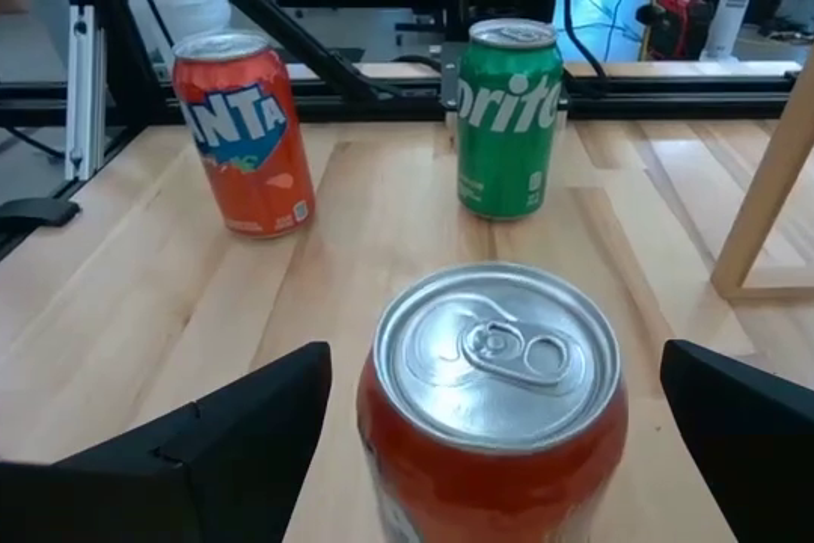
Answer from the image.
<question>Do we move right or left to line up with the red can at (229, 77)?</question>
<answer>left</answer>
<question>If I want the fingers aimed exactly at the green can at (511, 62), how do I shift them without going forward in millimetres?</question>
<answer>right: 21 millimetres, up: 72 millimetres</answer>
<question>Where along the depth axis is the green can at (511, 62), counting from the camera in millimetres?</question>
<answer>283 millimetres</answer>
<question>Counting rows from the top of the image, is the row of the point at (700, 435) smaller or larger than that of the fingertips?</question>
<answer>larger</answer>
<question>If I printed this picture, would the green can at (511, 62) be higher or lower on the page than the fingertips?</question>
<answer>higher</answer>
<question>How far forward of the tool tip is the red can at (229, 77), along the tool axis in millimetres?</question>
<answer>196 millimetres</answer>
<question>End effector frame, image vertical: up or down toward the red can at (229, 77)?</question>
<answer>up</answer>
